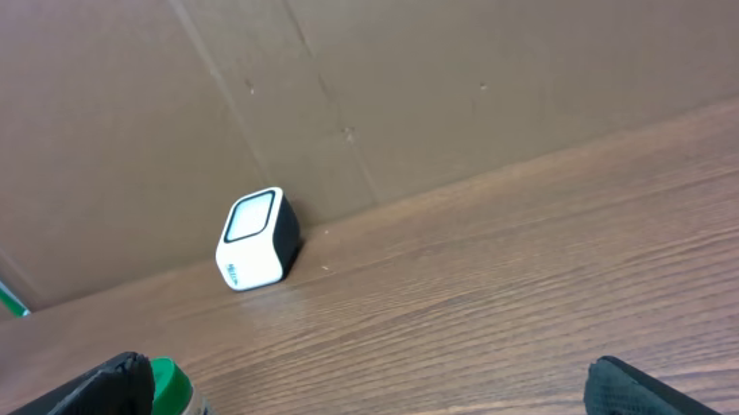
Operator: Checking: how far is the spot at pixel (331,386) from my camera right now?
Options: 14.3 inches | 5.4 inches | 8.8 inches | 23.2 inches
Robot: 14.3 inches
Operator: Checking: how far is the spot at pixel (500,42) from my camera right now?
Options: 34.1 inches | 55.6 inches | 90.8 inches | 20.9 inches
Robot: 20.9 inches
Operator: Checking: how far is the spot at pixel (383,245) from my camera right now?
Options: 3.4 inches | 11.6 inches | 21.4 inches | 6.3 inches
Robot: 21.4 inches
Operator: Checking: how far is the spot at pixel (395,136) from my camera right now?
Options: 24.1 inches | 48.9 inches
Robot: 24.1 inches
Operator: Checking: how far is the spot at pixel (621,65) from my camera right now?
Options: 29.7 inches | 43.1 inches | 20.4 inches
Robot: 20.4 inches
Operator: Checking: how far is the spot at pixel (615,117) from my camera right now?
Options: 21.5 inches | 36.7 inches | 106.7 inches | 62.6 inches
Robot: 21.5 inches
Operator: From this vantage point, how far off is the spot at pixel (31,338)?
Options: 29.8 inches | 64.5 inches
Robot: 29.8 inches
